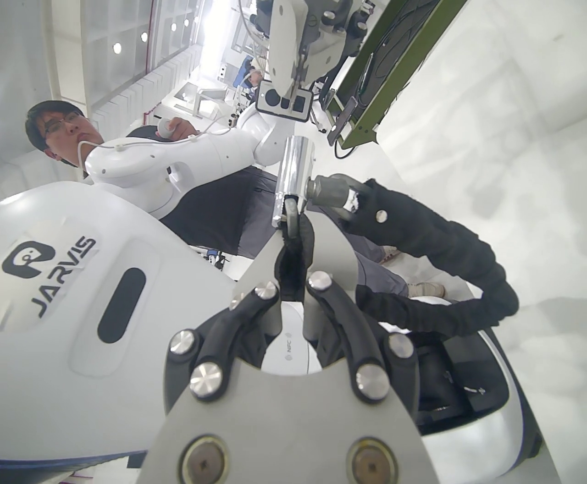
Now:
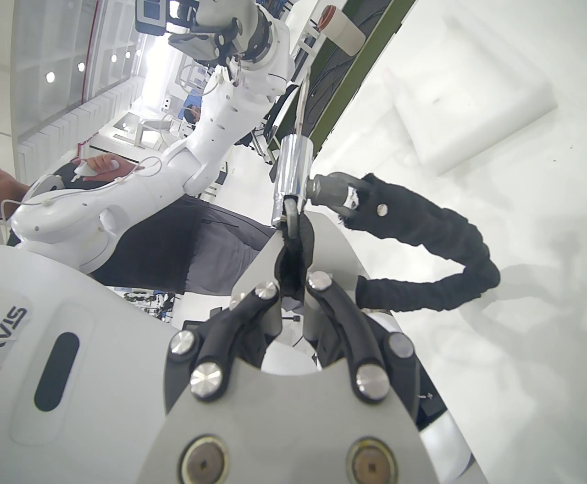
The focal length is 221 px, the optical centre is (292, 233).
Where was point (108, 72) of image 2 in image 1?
[169, 41]
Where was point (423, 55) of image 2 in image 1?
out of view
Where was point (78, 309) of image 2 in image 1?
[146, 247]
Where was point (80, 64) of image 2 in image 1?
[144, 34]
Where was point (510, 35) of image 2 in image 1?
out of view
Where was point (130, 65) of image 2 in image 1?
[189, 33]
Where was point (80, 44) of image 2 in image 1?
[142, 13]
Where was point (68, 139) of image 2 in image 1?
[134, 108]
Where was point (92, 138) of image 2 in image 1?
[156, 107]
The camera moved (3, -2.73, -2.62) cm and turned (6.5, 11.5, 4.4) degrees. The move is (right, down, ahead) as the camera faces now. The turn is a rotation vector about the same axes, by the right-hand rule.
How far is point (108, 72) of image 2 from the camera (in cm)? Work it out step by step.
Match in image 1: (169, 41)
Lens distortion: too large to triangulate
Depth ≈ 483.2 cm
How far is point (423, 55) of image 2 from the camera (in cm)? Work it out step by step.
Match in image 1: out of view, so can't triangulate
Depth ≈ 39.4 cm
